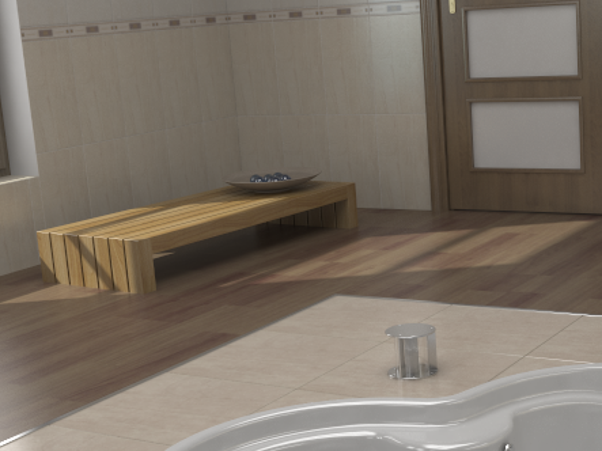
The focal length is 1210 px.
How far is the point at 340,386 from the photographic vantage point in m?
3.49

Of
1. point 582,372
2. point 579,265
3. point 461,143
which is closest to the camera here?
point 582,372

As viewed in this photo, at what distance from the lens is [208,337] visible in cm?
414

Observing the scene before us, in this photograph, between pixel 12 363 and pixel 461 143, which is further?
pixel 461 143

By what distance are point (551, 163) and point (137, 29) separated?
216 centimetres

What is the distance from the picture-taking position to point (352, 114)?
6.40 m

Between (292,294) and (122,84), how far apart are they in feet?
6.21

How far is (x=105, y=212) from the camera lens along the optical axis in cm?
599

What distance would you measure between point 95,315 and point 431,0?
248cm

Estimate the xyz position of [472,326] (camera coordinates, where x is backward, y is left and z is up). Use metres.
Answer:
(-4.00, -0.57, -0.34)

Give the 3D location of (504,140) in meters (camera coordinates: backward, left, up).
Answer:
(-5.96, -1.01, 0.42)

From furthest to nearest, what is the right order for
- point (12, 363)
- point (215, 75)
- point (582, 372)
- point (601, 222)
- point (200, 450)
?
point (215, 75)
point (601, 222)
point (12, 363)
point (582, 372)
point (200, 450)

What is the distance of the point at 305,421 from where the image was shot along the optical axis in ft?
10.7

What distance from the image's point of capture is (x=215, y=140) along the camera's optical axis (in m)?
6.68

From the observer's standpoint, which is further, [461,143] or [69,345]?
[461,143]

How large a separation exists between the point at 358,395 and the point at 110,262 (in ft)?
6.10

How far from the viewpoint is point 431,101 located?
20.0ft

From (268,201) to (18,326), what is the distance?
1.45 meters

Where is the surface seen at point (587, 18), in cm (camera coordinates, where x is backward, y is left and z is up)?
(-559, -134, 97)

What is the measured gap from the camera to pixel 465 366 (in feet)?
11.7

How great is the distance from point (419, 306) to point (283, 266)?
3.24ft

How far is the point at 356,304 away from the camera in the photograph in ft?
14.5

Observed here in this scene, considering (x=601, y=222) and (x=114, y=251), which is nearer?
(x=114, y=251)
